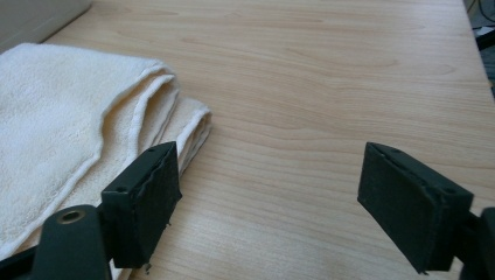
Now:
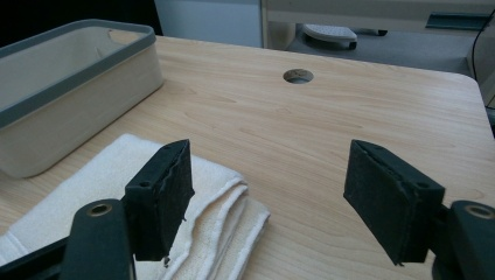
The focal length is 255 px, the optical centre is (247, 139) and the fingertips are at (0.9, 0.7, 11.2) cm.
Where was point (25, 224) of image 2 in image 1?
out of view
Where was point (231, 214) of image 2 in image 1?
[157, 109]
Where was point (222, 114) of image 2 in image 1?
[161, 28]
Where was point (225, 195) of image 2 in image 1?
[143, 85]
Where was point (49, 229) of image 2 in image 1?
out of view
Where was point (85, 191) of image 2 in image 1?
out of view
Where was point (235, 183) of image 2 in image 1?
[155, 71]
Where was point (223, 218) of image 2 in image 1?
[142, 110]
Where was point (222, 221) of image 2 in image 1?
[141, 113]
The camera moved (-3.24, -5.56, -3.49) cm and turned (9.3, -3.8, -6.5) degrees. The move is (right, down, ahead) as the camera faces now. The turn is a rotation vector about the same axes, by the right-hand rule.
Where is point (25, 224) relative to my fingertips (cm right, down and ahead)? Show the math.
In image 1: out of view, so can't triangulate
Estimated depth ≈ 19.0 cm
Right of the camera ≈ -16.7 cm
Down from the camera ≈ 6.4 cm
Offset = (right, down, depth) − fingertips = (-16.7, 6.4, 19.0) − (0.9, 0.7, 11.2) = (-17.6, 5.7, 7.8) cm
Would closing now pinch that exact spot? no
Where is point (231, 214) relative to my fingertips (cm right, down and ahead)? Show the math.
In image 1: (157, 109)
Lens distortion: small
Corrected for the turn = (157, 109) rotated by (-9.3, 3.8, 6.5) degrees = (178, 142)
Shift in y = 142 − 214 = -72 px
Pixels from centre = 142 − 139 = 3 px
Depth = (focal length × move down − pixels from centre × move ahead) ÷ shift = (255 × (-5.56) − 3 × (-3.49)) ÷ (-72) = (-1417.8 − (-10.47)) ÷ (-72) = -1407.33 ÷ (-72) = 19.5 cm
Right of the camera = (x − centre x) × depth ÷ focal length = (231 − 247) × 19.5 ÷ 255 = -1.2 cm
Down from the camera = (y − centre y) × depth ÷ focal length = (214 − 139) × 19.5 ÷ 255 = 5.7 cm
Offset = (right, down, depth) − fingertips = (-1.2, 5.7, 19.5) − (0.9, 0.7, 11.2) = (-2.1, 5.0, 8.3) cm
Would closing now pinch that exact spot? no
